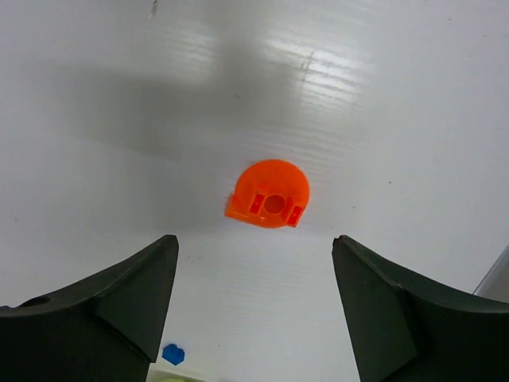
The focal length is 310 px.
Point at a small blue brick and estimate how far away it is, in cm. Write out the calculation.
Position in the image: (173, 354)
Edges: (164, 347), (183, 360)
Size in the image = √((183 − 164)² + (360 − 347)²) = 23 px
Real size ≈ 1.9 cm
Distance from the camera = focal length × real size ÷ size in the image = 310 × 1.9 ÷ 23 = 25.6 cm
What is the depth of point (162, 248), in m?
0.124
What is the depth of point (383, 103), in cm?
17.8
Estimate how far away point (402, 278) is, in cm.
8.9
